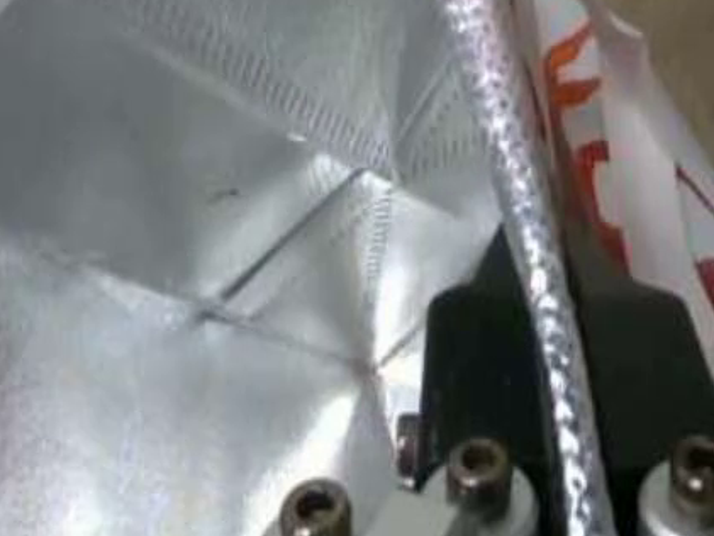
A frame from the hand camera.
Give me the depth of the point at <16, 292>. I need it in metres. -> 0.282 metres
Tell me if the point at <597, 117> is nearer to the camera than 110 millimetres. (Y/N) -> N
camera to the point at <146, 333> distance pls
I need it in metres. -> 0.290 metres
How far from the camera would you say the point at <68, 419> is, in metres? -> 0.280 metres
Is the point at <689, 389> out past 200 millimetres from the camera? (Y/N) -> N
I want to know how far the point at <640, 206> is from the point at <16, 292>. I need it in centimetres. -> 21.1 centimetres
